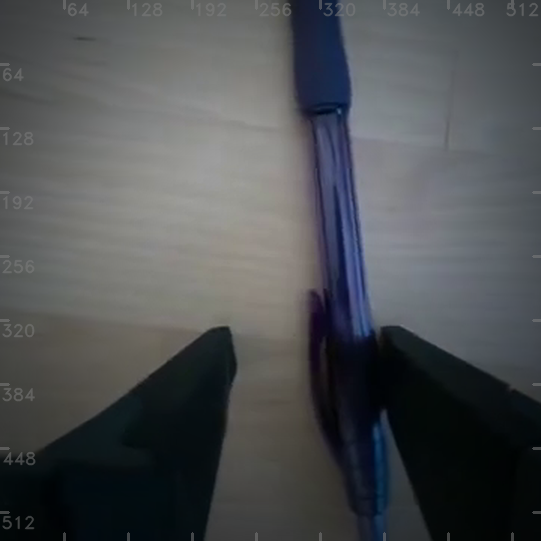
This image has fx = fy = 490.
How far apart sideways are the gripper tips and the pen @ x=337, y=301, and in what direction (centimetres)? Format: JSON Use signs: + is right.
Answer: {"right_cm": 0.4}
